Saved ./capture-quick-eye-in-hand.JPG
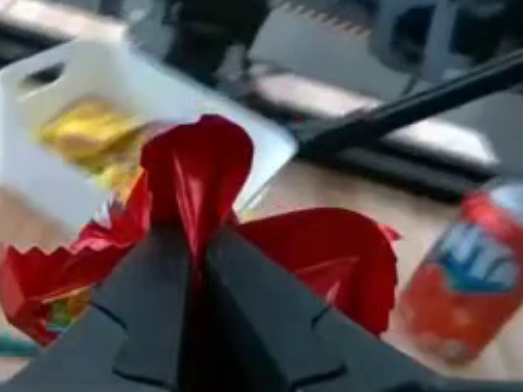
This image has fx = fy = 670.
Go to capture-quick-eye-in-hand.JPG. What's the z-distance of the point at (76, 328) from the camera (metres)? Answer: 0.068 metres.
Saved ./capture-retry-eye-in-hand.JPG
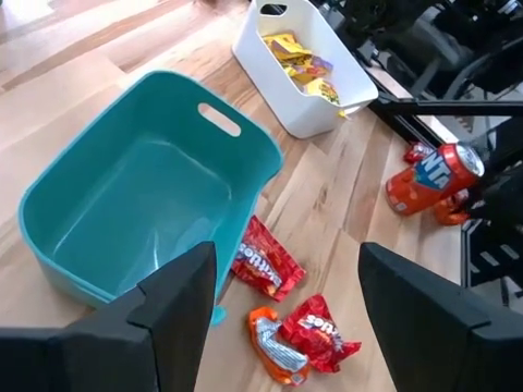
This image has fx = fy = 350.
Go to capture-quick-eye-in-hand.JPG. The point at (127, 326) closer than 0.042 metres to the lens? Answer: no
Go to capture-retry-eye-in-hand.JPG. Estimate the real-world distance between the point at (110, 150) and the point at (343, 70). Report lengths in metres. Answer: About 0.380 metres apart.
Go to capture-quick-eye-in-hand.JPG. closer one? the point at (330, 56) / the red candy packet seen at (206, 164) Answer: Should be the red candy packet seen at (206, 164).
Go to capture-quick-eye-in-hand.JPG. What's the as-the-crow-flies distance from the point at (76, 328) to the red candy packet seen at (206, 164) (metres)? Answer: About 0.043 metres.
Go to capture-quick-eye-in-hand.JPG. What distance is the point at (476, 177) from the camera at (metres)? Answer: About 0.725 metres.
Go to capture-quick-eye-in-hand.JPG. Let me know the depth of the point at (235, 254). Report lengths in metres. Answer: 0.092 metres, roughly.
